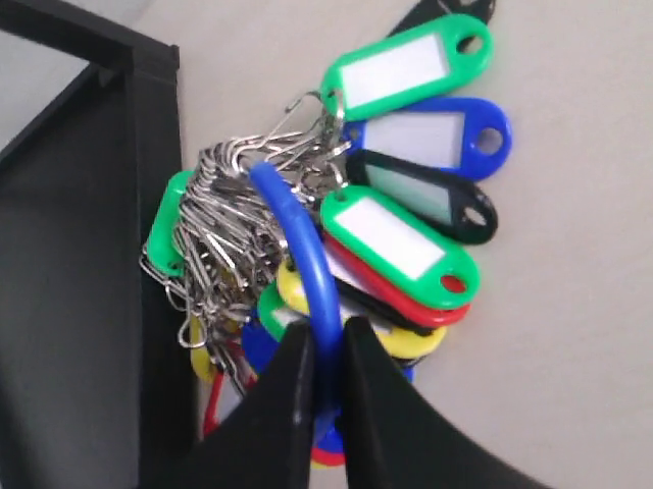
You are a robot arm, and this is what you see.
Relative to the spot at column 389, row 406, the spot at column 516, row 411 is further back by 41 mm.
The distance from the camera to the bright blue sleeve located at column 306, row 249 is 107 mm.
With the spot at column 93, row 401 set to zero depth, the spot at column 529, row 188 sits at -99 mm.
